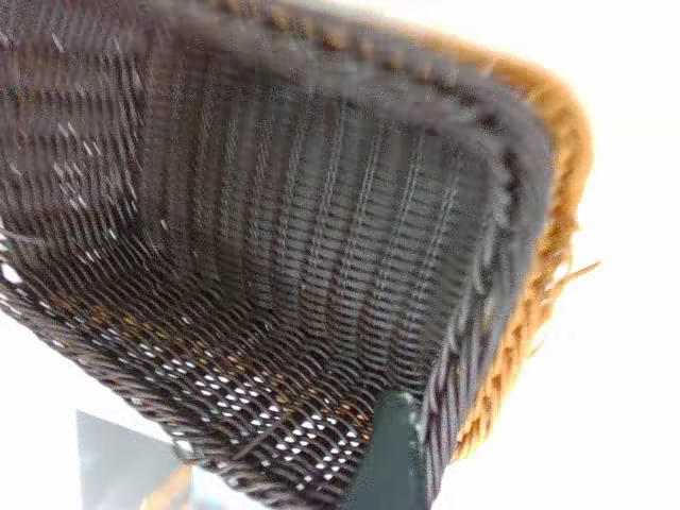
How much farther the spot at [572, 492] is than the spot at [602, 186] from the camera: 6.2 cm.
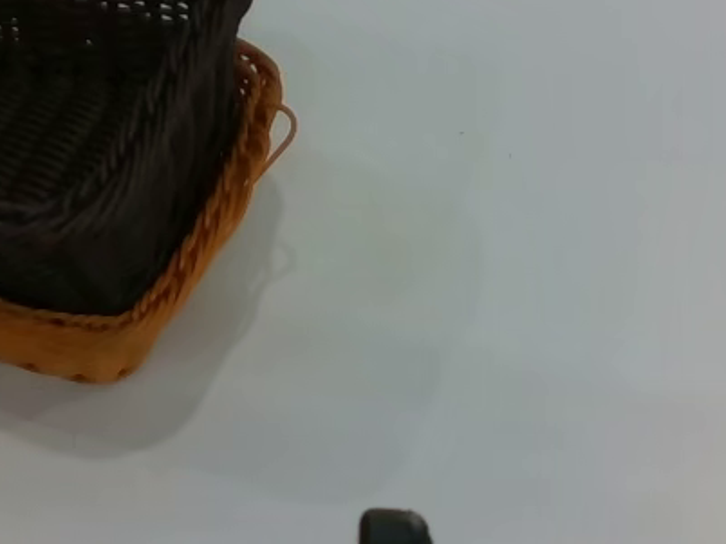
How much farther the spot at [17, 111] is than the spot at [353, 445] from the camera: 8.6 cm.
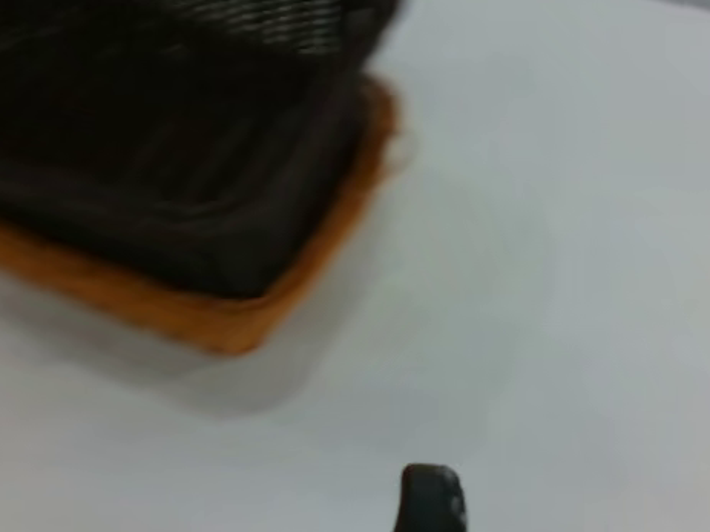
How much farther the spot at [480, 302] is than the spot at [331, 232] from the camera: 8.3 cm.
